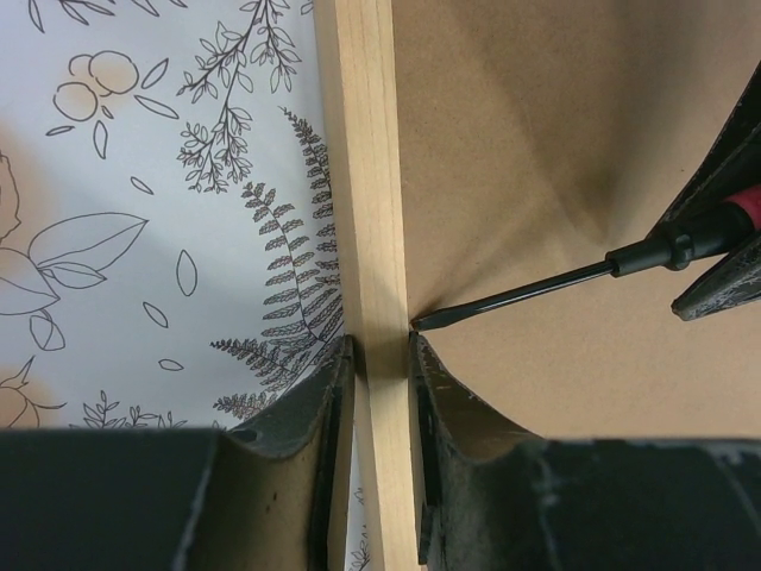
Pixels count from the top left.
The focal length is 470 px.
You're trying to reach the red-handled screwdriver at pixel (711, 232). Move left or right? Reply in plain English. To grasp the red-handled screwdriver at pixel (711, 232), the jaws have to slide right.
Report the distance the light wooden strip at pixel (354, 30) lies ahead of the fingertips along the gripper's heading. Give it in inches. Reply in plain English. Measured along the approach axis, the fingertips are short of the light wooden strip at pixel (354, 30) by 1.6 in.
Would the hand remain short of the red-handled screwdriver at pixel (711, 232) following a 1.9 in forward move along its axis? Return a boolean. False
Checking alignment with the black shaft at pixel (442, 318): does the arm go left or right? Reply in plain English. The side of the gripper that the black shaft at pixel (442, 318) is on is the right.
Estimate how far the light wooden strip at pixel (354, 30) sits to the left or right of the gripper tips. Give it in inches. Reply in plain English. The side offset from the fingertips to the light wooden strip at pixel (354, 30) works out to 0.2 in to the left.
